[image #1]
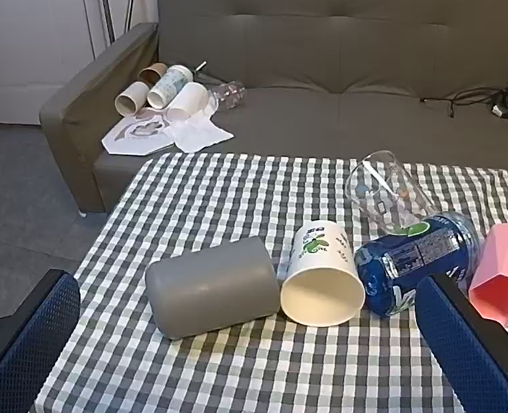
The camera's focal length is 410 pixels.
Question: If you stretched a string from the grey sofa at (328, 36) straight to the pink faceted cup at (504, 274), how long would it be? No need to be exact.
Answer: 991 mm

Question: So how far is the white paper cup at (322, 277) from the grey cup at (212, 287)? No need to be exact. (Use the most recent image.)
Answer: 88 mm

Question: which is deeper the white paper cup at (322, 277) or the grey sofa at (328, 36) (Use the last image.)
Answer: The grey sofa

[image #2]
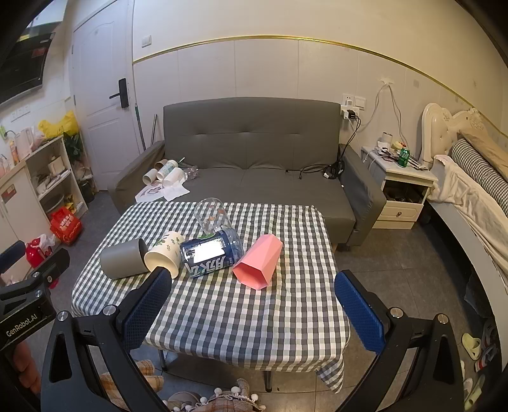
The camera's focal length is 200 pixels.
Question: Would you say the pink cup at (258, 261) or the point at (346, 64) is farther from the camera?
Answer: The point at (346, 64)

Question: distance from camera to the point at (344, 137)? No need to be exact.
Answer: 1149 mm

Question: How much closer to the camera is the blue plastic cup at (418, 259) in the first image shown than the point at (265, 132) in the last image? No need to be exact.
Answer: 782 mm

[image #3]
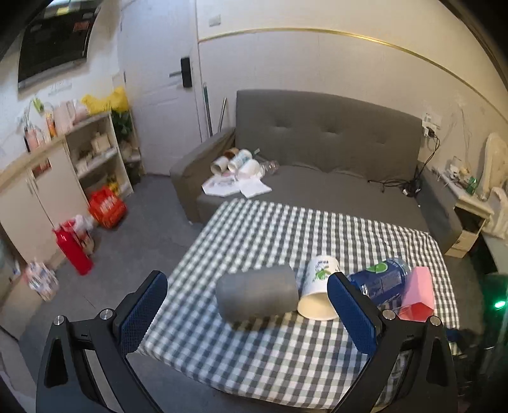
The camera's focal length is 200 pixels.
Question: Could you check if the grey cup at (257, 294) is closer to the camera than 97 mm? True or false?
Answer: False

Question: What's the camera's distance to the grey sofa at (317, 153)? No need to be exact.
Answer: 1021 mm

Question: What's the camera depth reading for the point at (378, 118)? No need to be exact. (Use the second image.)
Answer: 1037 mm

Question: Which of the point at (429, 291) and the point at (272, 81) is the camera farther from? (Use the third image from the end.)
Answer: The point at (272, 81)

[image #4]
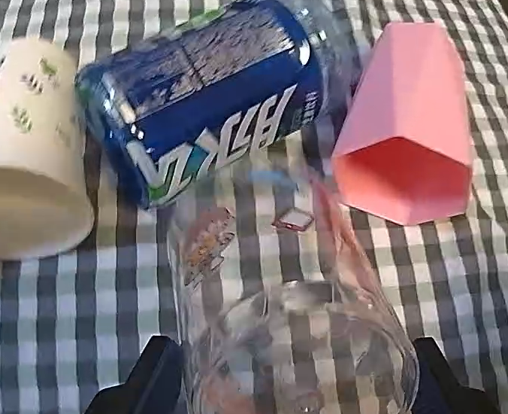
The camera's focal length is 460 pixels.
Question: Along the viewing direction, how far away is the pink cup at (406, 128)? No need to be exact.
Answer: 175 mm

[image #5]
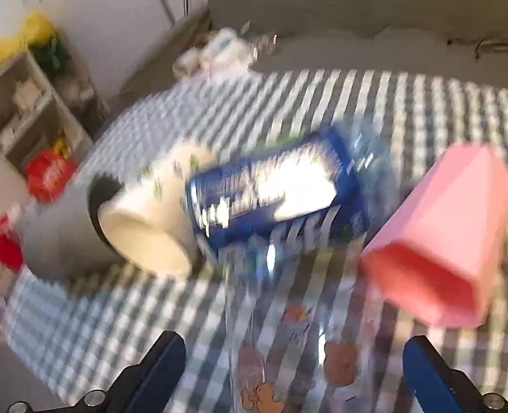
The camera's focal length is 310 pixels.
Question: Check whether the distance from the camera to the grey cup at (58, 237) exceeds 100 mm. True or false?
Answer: True

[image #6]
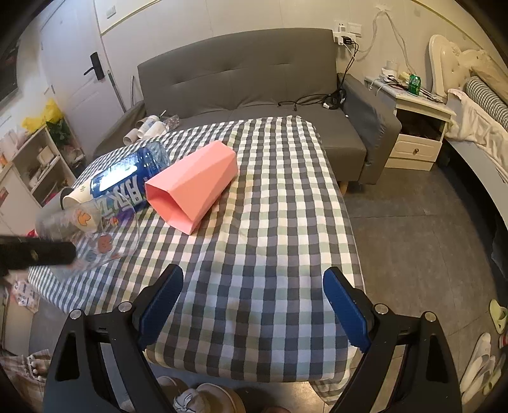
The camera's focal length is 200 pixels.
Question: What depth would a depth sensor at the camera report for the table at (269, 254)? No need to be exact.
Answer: 167 mm

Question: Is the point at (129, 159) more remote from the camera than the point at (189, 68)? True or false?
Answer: False

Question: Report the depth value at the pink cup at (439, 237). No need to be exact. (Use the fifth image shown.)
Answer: 104 mm

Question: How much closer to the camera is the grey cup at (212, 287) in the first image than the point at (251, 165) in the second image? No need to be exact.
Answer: 886 mm

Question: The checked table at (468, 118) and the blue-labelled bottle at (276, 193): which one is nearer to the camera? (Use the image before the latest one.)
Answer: The blue-labelled bottle

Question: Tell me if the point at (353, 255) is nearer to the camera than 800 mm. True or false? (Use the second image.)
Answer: False

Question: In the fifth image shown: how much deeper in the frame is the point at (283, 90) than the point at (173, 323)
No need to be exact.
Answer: 135 mm

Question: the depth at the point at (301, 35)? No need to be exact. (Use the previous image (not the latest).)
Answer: 948 mm

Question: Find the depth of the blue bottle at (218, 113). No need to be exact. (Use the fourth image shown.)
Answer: 168 mm

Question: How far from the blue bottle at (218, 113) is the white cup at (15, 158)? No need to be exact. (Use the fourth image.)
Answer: 75 mm

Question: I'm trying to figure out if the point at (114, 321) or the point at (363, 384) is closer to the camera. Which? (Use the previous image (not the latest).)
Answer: The point at (363, 384)

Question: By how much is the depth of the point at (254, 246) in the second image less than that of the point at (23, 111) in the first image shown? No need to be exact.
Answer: 1362 mm

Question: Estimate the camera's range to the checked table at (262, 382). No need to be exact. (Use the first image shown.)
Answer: 312 mm

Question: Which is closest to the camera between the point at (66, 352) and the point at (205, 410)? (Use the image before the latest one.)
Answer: The point at (205, 410)

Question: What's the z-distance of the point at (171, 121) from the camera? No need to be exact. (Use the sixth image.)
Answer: 892 mm

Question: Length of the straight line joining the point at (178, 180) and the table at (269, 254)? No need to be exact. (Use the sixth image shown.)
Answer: 102 mm

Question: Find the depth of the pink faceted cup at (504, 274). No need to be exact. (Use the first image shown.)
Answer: 300 mm

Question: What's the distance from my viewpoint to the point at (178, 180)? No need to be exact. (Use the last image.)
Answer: 159 mm

